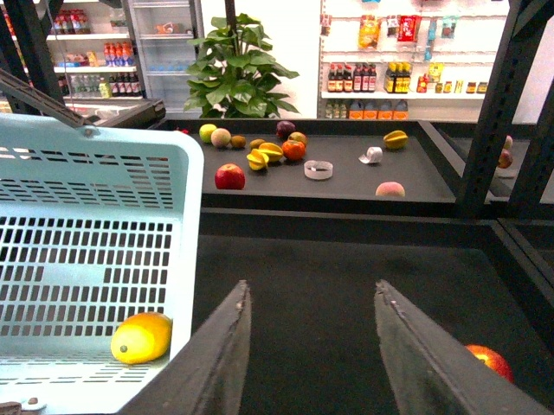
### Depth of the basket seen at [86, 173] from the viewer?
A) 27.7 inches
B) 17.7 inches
B)

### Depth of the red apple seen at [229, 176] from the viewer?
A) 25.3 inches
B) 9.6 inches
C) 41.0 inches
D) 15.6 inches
C)

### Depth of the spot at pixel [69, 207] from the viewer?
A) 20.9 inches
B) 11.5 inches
A)

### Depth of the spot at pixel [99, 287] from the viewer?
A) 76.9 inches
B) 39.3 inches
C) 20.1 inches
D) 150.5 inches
C)

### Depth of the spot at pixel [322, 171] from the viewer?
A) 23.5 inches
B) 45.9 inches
B)

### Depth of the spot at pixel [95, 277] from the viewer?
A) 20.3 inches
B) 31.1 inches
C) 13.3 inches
A)

